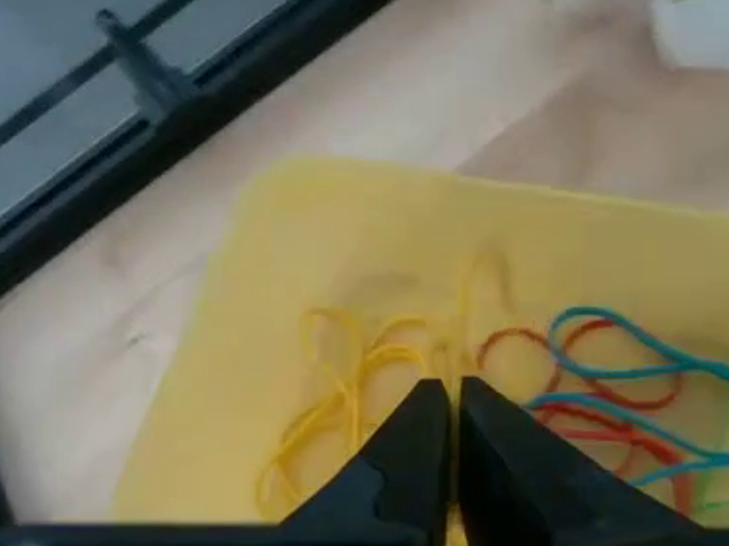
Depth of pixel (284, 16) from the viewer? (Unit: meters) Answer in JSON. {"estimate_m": 0.290}
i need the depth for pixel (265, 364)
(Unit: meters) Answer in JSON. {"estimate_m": 0.231}
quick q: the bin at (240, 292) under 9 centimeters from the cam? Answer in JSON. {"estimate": false}
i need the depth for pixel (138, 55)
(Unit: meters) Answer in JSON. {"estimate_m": 0.291}
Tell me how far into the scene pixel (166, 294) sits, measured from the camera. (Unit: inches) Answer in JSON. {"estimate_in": 10.4}
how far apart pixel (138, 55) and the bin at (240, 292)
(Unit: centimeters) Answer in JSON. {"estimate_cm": 13.2}
